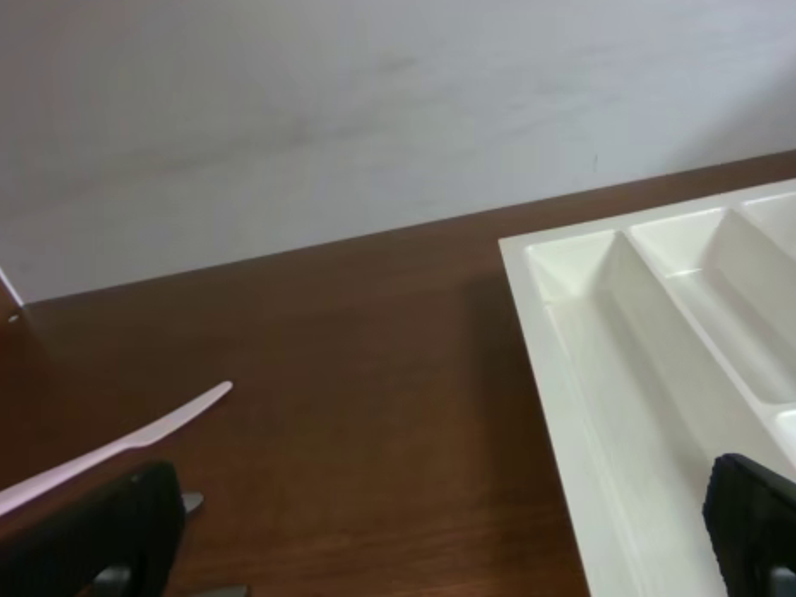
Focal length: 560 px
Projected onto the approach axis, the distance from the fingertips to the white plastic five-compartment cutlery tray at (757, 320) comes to 0.249 metres.
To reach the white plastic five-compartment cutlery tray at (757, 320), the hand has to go right.
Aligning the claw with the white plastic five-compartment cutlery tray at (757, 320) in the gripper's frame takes 0.204 metres right and 0.107 metres down.
